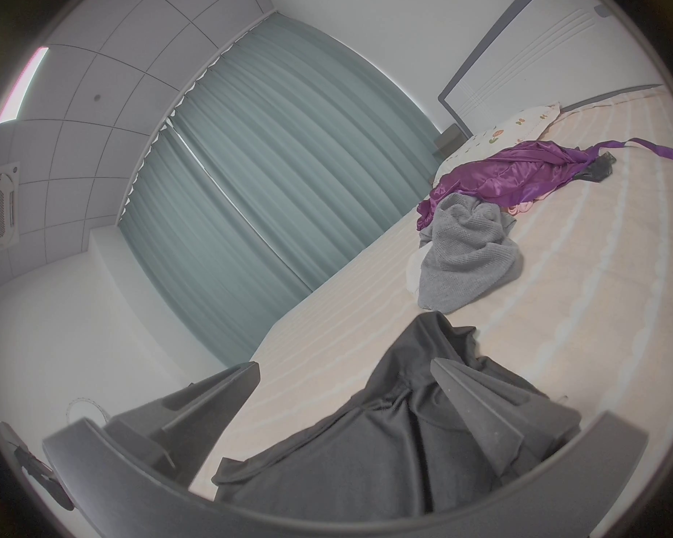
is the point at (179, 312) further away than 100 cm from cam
yes
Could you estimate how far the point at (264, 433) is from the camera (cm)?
29.4 cm
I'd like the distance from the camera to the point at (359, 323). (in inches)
16.7 in
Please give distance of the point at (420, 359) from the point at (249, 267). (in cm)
172.1 cm
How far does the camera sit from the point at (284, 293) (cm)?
167.5 cm
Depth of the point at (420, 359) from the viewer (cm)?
16.9 cm
